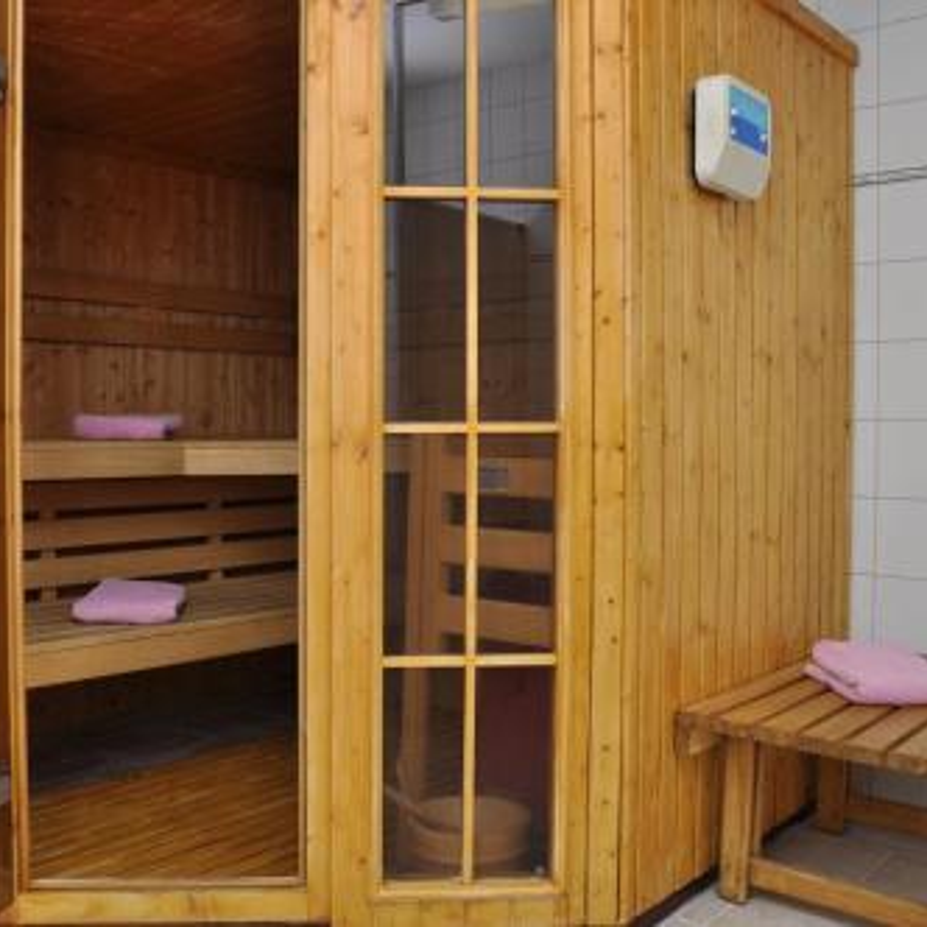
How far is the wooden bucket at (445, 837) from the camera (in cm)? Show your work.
Opposite edges: (407, 831), (530, 833)
True span ≈ 26.2 cm
Apparent span = √((530 − 407)² + (833 − 831)²) = 123 px
Focal length ≈ 1090 px
Depth = focal length × true span / apparent span = 1090 × 26.2 / 123 = 232.2 cm
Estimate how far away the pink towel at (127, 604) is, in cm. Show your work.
Opposite edges: (73, 602), (185, 602)
True span ≈ 32.5 cm
Apparent span = 185 − 73 = 112 px
Depth = focal length × true span / apparent span = 1090 × 32.5 / 112 = 316.3 cm
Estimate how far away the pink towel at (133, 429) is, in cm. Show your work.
Opposite edges: (71, 427), (180, 427)
True span ≈ 35.7 cm
Apparent span = 180 − 71 = 109 px
Depth = focal length × true span / apparent span = 1090 × 35.7 / 109 = 357.0 cm
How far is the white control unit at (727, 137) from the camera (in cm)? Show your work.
Opposite edges: (733, 75), (731, 199)
True span ≈ 28.2 cm
Apparent span = √((733 − 731)² + (199 − 75)²) = 124 px
Depth = focal length × true span / apparent span = 1090 × 28.2 / 124 = 247.9 cm
